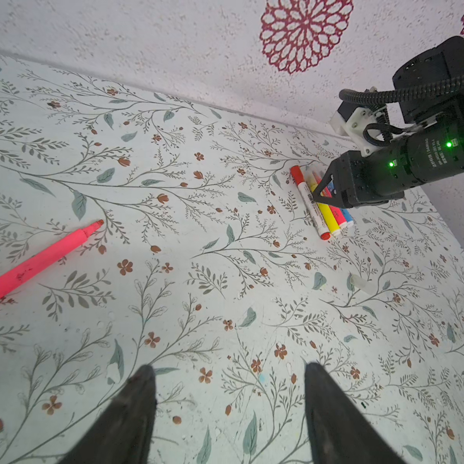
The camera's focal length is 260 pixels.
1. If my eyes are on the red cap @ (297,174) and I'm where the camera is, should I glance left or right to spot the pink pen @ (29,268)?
left
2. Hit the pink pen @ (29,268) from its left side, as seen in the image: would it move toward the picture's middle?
yes
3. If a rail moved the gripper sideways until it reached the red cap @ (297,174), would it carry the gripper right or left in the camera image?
right
